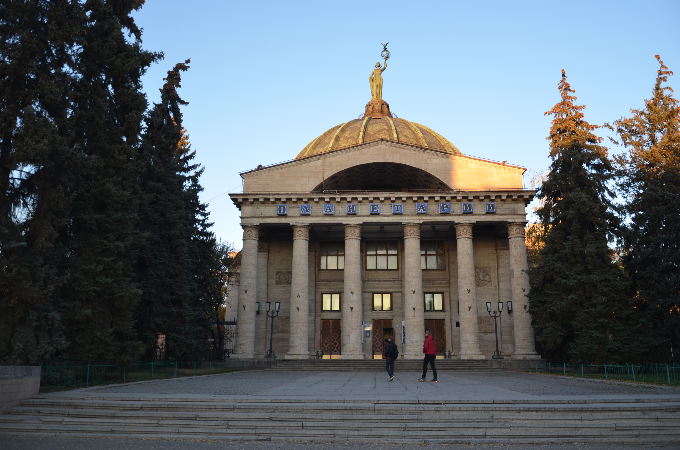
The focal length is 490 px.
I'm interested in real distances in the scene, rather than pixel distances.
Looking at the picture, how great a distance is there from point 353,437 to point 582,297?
20.4 meters

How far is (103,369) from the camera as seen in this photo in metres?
16.7

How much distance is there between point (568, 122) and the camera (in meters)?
29.3

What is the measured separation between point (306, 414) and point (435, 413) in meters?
2.82

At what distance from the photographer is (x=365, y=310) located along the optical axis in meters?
36.3

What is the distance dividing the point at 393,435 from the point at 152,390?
8380 millimetres

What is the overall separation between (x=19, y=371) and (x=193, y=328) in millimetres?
14968

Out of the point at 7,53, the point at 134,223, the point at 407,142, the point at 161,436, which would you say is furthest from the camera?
the point at 407,142

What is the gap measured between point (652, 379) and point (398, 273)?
20.0 m

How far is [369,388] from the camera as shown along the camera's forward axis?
15.5 metres

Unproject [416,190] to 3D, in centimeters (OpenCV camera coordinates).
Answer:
(531, -236, 3382)

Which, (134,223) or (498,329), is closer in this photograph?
(134,223)

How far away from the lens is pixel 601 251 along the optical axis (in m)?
26.0

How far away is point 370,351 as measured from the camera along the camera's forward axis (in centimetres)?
3555

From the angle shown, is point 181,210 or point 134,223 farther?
point 181,210

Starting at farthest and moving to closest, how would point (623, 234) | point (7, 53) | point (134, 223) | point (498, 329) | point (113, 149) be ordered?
point (498, 329) → point (623, 234) → point (134, 223) → point (113, 149) → point (7, 53)

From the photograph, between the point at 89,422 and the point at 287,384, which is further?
the point at 287,384

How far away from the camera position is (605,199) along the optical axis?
28.2m

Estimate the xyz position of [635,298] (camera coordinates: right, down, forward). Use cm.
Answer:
(1552, 385, 2559)

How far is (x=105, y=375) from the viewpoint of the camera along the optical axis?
16.9 m

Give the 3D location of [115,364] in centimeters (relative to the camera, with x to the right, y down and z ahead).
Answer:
(-784, 489, 1713)

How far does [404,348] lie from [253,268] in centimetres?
1180

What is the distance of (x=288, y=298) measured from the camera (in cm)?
3580
